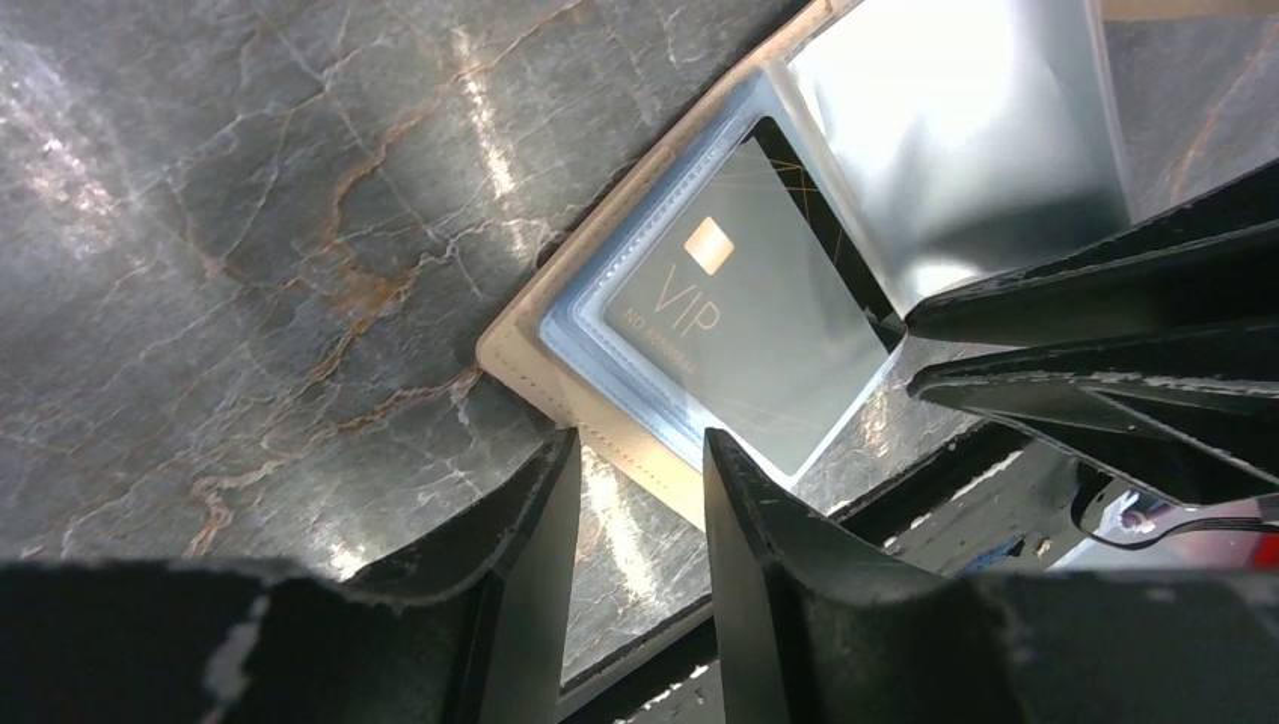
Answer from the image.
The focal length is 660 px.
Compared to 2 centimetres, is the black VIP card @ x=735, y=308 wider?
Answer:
yes
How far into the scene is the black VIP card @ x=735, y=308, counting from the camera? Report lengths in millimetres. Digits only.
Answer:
148
